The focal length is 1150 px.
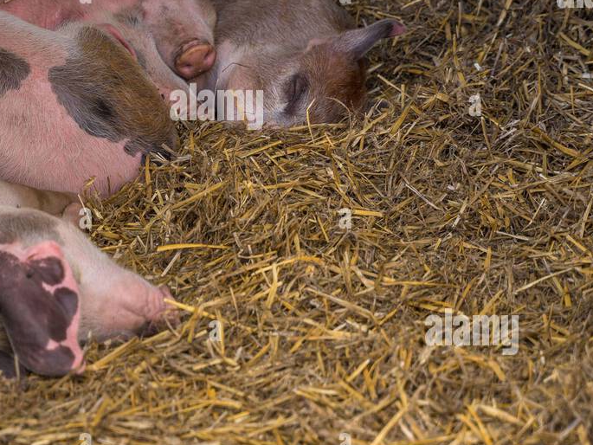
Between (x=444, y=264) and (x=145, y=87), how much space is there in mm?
1093

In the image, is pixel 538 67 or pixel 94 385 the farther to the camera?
pixel 538 67

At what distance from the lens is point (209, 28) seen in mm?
4219

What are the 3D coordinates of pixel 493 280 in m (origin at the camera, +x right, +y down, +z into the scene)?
(0.52, 0.15, 3.12)

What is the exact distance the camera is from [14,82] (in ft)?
11.0

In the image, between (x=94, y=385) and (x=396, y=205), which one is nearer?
(x=94, y=385)

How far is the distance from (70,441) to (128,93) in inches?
51.9

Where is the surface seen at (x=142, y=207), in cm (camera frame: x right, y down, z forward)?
(-46, -4, 341)

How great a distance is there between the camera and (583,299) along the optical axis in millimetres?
2949

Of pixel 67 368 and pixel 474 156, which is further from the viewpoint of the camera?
pixel 474 156

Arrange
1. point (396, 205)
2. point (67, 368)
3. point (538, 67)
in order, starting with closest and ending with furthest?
point (67, 368), point (396, 205), point (538, 67)

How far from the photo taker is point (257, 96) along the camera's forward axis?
13.5 ft

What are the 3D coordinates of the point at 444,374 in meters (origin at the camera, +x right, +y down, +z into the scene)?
(0.34, 0.35, 2.74)

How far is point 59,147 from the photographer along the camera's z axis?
11.0 feet

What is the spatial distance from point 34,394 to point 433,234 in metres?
1.28

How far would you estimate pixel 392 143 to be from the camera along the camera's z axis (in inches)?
149

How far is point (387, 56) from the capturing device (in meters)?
4.39

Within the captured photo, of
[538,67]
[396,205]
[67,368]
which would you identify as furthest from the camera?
[538,67]

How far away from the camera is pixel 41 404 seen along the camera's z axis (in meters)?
2.62

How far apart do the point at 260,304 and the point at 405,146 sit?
1009 mm

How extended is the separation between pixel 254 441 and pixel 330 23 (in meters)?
2.22

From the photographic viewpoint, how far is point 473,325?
114 inches

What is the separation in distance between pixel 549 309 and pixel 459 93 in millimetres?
1233
